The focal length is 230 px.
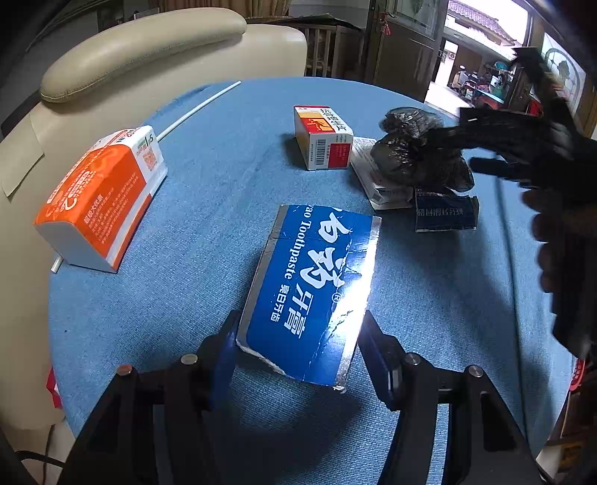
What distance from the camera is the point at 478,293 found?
158 mm

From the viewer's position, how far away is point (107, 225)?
0.133m

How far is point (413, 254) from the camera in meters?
0.177

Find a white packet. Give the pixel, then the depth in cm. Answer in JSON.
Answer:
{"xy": [373, 175], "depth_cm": 20.9}

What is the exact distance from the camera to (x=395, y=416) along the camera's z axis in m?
0.108

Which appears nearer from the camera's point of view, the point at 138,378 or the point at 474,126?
the point at 138,378

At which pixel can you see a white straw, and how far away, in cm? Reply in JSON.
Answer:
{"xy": [197, 108], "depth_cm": 33.7}

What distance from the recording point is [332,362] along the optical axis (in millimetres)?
85

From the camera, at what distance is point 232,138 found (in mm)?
266

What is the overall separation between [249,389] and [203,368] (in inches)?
2.41

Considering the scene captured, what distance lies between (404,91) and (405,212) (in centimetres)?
216.6

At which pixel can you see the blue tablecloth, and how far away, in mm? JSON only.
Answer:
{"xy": [208, 194], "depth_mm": 204}

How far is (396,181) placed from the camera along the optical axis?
198mm

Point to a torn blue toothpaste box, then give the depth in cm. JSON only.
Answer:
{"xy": [313, 284], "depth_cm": 9.8}

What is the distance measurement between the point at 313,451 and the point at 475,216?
234 mm

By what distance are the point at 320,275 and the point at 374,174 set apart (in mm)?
157

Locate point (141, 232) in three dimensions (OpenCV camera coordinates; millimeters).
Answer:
(-145, -22, 176)

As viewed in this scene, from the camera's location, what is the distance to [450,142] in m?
0.145

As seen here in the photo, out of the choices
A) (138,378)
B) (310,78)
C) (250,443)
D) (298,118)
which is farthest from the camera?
(310,78)

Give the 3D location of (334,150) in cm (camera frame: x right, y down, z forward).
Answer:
(3.8, -10.7, 21.3)

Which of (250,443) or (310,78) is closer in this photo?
(250,443)
